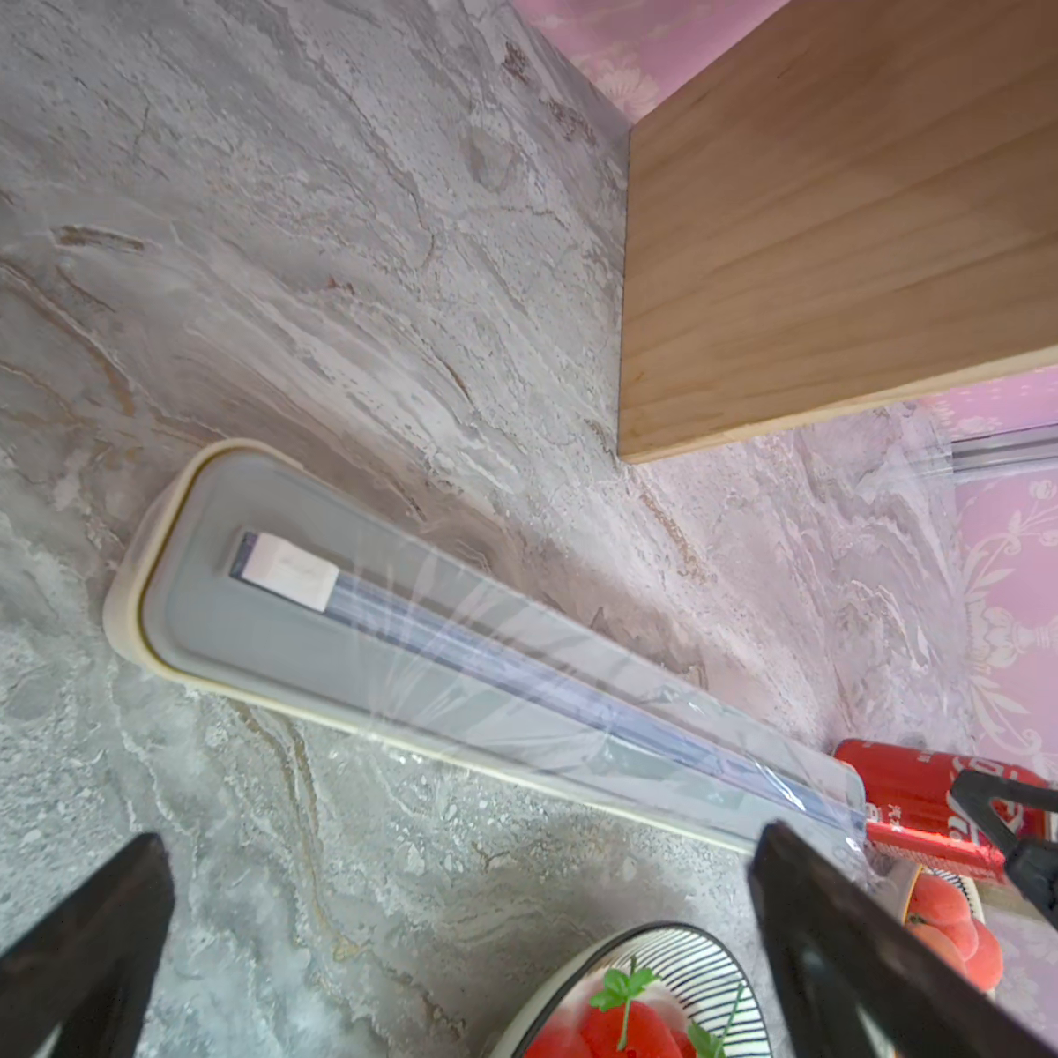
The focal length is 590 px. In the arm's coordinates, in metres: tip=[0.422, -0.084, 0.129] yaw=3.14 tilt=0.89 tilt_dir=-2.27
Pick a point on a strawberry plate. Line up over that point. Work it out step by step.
Strawberry plate: pixel (687, 954)
Spot straight below the gripper: (236, 746)
Offset right in the picture ≈ 0.185 m
Offset up in the picture ≈ -0.097 m
Picture right, in the arm's axes = (cos(yaw), sin(yaw)) = (cos(3.14), sin(3.14)) = (-1.000, 0.002)
Picture up, in the arm's axes = (-sin(yaw), cos(yaw)) = (-0.002, -1.000)
Move = offset right × picture right + offset up × picture up = 0.185 × (-1.000, 0.002) + (-0.097) × (-0.002, -1.000) = (-0.185, 0.097) m
Goal = tip + move = (0.422, -0.084) + (-0.185, 0.097) = (0.237, 0.013) m
Distance to move = √((-0.185)² + 0.097²) = 0.209 m
Lined up before the move (within 0.02 m)? 0.209 ≥ 0.02, so no
